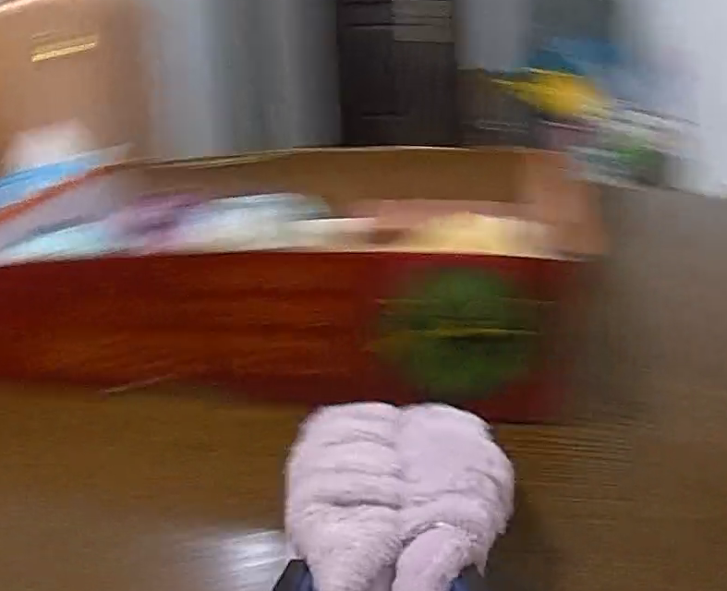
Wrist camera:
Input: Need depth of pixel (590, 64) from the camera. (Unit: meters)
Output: The camera is 2.473 m from pixel (590, 64).
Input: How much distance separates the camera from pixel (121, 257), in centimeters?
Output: Roughly 27.0 cm.
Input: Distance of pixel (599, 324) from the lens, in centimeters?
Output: Close to 34.8 cm.
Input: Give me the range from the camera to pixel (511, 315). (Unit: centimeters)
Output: I'd say 24.5 cm.
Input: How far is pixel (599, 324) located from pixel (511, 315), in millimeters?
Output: 125 mm or so.
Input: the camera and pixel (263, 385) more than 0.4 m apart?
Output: no
